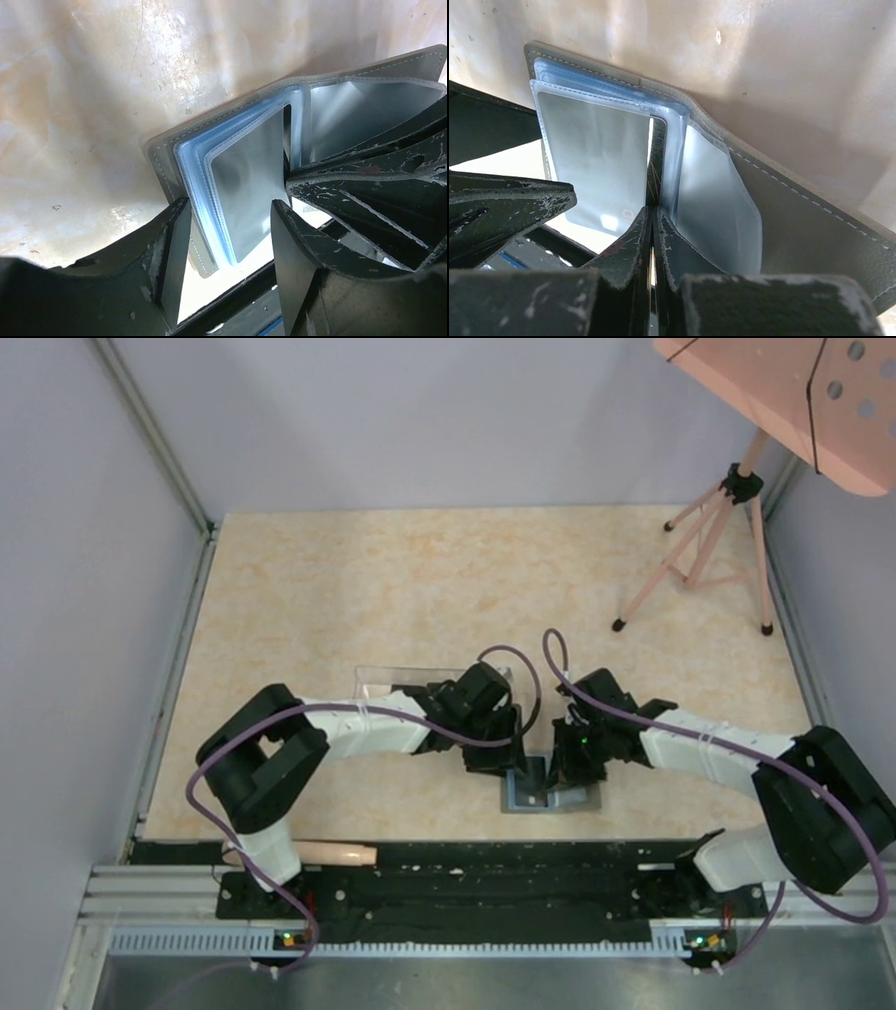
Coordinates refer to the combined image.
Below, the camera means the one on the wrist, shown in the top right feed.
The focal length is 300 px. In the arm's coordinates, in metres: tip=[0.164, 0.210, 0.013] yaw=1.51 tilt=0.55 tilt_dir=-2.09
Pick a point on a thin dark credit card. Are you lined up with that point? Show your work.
Thin dark credit card: at (654, 160)
Going straight down, the gripper lands at: (658, 205)
Offset right in the picture ≈ 0.002 m
Offset up in the picture ≈ 0.034 m
Picture right, in the arm's axes = (cos(yaw), sin(yaw)) = (cos(1.51), sin(1.51)) = (0.061, 0.998)
Picture up, in the arm's axes = (-sin(yaw), cos(yaw)) = (-0.998, 0.061)
Move = offset right · picture right + offset up · picture up = 0.002 · (0.061, 0.998) + 0.034 · (-0.998, 0.061) = (-0.034, 0.004) m
Goal = tip + move = (0.164, 0.210) + (-0.034, 0.004) = (0.130, 0.214) m
Length of the move = √((-0.034)² + 0.004²) = 0.034 m
Lined up (within 0.02 m)? 0.034 ≥ 0.02, so no
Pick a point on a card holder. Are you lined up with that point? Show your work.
Card holder: at (812, 231)
Going straight down, the gripper lands at: (658, 205)
Offset right in the picture ≈ 0.067 m
Offset up in the picture ≈ 0.024 m, ignoring height (the point only appears below the landing spot because of the viewpoint)
Picture right, in the arm's axes = (cos(yaw), sin(yaw)) = (cos(1.51), sin(1.51)) = (0.061, 0.998)
Picture up, in the arm's axes = (-sin(yaw), cos(yaw)) = (-0.998, 0.061)
Move = offset right · picture right + offset up · picture up = 0.067 · (0.061, 0.998) + 0.024 · (-0.998, 0.061) = (-0.020, 0.068) m
Goal = tip + move = (0.164, 0.210) + (-0.020, 0.068) = (0.144, 0.278) m
Length of the move = √((-0.020)² + 0.068²) = 0.071 m
Lined up (within 0.02 m)? 0.071 ≥ 0.02, so no
